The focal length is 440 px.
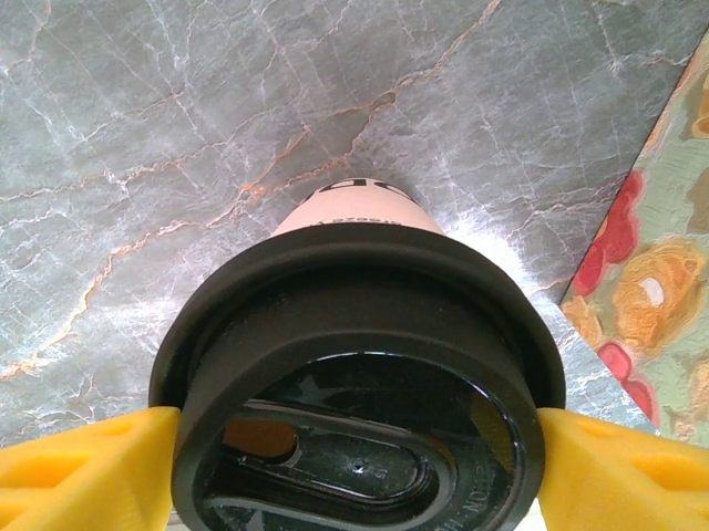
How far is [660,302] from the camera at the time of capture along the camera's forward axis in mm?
145

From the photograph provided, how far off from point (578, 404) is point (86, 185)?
26.3 centimetres

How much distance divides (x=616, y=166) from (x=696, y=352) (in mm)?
85

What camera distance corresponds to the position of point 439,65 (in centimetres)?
16.5

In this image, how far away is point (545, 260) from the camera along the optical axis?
197 millimetres

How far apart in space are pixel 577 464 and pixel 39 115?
217 millimetres

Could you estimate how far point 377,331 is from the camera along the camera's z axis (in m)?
0.069

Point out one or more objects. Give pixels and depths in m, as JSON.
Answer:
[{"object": "grey marbled table", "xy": [166, 133], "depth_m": 0.178}]

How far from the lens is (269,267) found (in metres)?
0.082

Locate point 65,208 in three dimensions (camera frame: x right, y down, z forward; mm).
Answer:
(-126, -26, 193)

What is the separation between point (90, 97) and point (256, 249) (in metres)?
0.137

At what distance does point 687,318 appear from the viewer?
0.436ft

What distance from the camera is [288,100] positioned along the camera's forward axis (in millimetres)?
172

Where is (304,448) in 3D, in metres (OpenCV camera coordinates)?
(-0.009, 0.037, 0.088)

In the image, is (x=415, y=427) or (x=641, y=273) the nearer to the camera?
(x=415, y=427)

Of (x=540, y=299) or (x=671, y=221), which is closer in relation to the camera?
(x=671, y=221)

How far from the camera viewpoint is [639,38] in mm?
160

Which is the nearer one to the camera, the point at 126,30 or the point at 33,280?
the point at 126,30
